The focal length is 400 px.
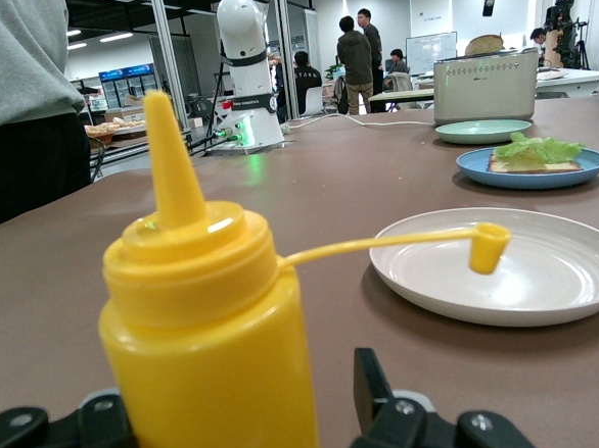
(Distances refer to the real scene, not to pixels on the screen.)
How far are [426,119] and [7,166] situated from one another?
1110mm

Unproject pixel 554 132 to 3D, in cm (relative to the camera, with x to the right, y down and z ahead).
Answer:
(56.2, -20.3, 86.7)

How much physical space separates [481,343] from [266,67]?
0.987 meters

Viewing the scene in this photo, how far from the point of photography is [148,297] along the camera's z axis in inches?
3.01

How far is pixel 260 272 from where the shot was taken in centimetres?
8.4

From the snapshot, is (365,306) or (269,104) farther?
(269,104)

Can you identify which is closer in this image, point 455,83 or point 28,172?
point 28,172

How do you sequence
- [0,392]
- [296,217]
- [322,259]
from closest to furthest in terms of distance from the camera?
[0,392], [322,259], [296,217]

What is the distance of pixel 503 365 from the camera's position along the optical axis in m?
0.243

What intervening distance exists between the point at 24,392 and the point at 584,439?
0.336m

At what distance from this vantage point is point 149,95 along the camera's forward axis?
0.075 m

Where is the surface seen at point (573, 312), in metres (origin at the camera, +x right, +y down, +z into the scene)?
(0.168, 0.055, 0.243)

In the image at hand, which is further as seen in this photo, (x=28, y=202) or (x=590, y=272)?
(x=28, y=202)

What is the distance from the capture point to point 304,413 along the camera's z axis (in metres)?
0.101

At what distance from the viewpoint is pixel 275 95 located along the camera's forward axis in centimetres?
113.6

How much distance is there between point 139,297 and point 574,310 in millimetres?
262

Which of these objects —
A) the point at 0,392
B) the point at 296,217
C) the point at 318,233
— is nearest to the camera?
the point at 0,392

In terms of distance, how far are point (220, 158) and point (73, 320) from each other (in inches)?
28.38

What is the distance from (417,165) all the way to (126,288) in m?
0.702

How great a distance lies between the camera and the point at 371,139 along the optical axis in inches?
41.20

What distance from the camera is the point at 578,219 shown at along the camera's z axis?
1.405ft

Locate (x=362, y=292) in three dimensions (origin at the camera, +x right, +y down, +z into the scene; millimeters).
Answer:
(54, 59, 341)

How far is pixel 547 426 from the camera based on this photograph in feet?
0.659
